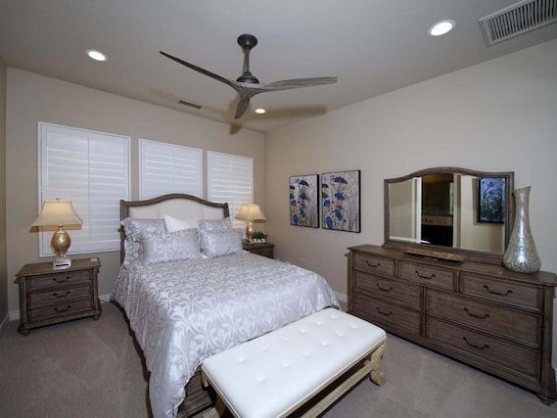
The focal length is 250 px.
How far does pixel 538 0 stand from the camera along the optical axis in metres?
1.78

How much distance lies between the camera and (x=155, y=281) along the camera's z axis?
7.10ft

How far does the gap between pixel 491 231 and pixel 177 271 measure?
10.1 ft

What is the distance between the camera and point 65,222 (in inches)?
99.3

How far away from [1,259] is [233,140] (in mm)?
3430

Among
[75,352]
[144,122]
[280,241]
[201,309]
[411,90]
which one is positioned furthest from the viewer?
[280,241]

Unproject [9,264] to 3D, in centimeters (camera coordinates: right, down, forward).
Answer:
(-306, 63, 266)

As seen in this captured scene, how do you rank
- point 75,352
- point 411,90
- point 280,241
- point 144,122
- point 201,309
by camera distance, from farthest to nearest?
point 280,241 → point 144,122 → point 411,90 → point 75,352 → point 201,309

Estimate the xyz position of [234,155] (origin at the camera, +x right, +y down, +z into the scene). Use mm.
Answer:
(-823, -990, 4513)

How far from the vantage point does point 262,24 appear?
197 centimetres

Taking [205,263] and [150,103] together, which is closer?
[205,263]

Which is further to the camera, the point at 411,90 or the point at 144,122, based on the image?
the point at 144,122

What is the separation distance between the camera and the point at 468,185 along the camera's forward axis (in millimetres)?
2602

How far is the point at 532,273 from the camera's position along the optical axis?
6.92 feet

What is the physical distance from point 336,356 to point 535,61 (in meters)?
2.97

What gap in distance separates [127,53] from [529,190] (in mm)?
3807

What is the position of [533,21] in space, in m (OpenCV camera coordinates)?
(1.91, -1.41, 1.95)

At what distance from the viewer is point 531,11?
187 centimetres

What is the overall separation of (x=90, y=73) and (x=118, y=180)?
1.31 metres

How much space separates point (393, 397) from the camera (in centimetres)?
188

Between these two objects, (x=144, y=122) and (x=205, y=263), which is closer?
(x=205, y=263)

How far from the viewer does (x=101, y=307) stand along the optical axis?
9.95 feet

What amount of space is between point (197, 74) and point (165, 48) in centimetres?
47
